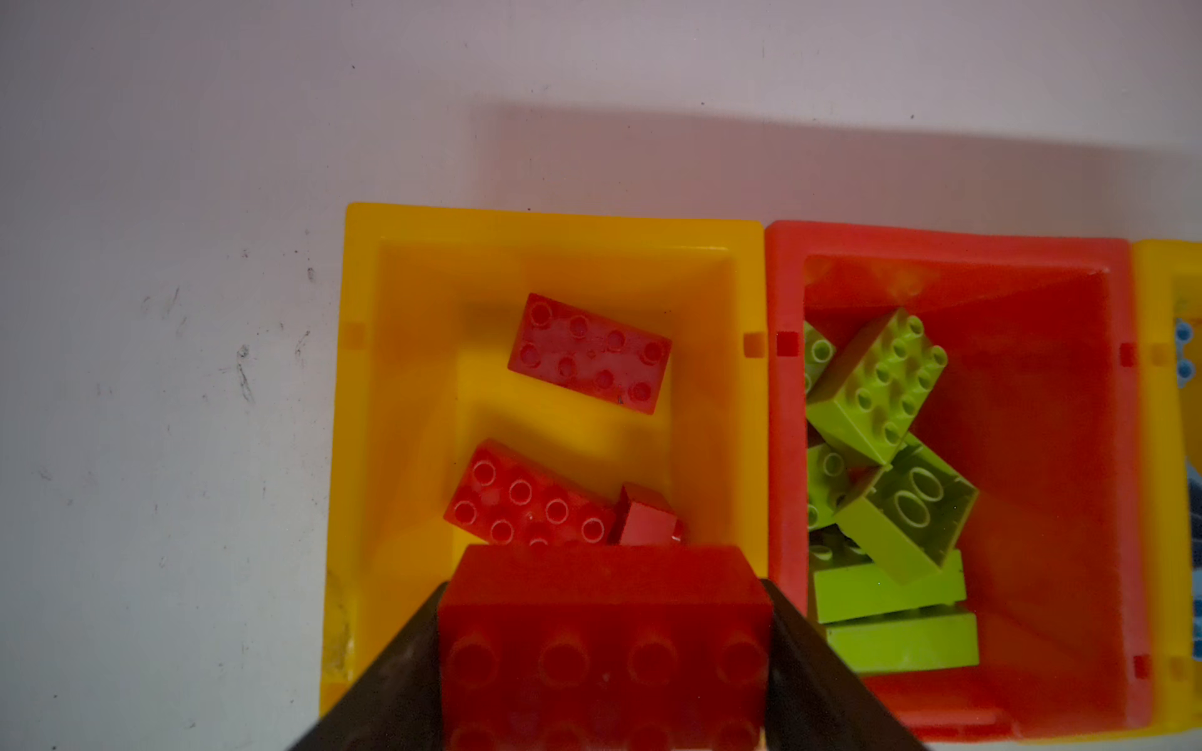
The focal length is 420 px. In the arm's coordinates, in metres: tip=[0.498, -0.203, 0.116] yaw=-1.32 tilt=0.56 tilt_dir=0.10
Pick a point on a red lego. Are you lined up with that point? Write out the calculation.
Red lego: at (605, 649)
Going straight down, the gripper lands at: (601, 611)
Offset right in the picture: about -0.001 m
Offset up in the picture: about 0.003 m
Picture right, in the arm's axes = (cos(yaw), sin(yaw)) = (cos(-1.32), sin(-1.32)) = (0.248, -0.969)
Picture up, in the arm's axes = (-sin(yaw), cos(yaw)) = (0.969, 0.248)
Move = offset right * picture right + offset up * picture up = -0.001 * (0.248, -0.969) + 0.003 * (0.969, 0.248) = (0.003, 0.002) m
Target = tip + move = (0.498, -0.203) + (0.003, 0.002) = (0.501, -0.201) m
Distance to move = sqrt(0.003^2 + 0.002^2) = 0.004 m
Lined up (within 0.02 m)? 0.004 < 0.02, so yes
